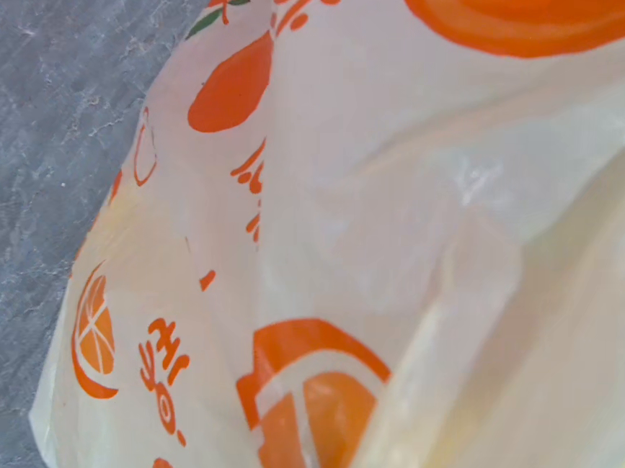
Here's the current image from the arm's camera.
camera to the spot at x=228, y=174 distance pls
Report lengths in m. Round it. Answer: Maybe 0.15 m.
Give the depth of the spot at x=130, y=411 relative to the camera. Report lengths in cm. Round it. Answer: Looks like 18 cm.
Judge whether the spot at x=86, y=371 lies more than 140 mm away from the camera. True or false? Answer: True.
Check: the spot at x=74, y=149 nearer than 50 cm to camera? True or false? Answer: True.
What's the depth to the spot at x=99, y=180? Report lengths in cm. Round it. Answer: Approximately 33 cm.
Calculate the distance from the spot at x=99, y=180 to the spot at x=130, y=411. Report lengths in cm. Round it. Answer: Around 20 cm, point to point.
